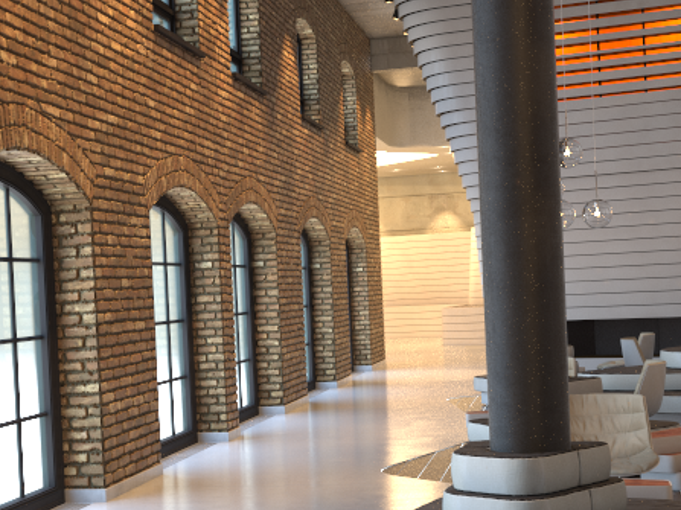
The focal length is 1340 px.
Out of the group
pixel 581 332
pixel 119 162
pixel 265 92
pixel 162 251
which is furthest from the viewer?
pixel 581 332

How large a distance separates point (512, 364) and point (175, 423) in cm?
718

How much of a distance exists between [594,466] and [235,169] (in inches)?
335

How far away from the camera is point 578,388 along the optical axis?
10.6 meters

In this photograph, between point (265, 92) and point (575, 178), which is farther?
point (575, 178)

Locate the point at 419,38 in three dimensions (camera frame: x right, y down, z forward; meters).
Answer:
(1.11, -3.11, 19.88)

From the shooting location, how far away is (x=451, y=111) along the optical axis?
65.2ft

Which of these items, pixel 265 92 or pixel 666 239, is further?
pixel 666 239

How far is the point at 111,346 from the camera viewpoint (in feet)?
33.4

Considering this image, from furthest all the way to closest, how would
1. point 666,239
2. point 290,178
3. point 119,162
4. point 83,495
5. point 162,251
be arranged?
point 666,239 > point 290,178 > point 162,251 > point 119,162 > point 83,495

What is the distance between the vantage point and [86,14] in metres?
10.0

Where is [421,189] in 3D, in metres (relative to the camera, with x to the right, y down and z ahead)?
(2.34, -1.91, 40.39)

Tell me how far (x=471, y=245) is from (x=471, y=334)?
362 centimetres

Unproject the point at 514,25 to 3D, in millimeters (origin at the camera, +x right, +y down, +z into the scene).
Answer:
(787, -1053, 6386)

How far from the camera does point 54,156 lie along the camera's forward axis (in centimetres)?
916

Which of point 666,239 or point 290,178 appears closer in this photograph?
point 290,178

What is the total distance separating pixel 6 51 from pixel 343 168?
1354 cm

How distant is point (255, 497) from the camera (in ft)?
32.2

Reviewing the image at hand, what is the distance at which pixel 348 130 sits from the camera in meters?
23.7

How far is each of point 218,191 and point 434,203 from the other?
26.9 metres

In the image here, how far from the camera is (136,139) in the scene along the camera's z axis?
11.0 metres

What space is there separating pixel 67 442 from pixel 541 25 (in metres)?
5.16

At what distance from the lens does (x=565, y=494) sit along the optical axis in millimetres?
6256
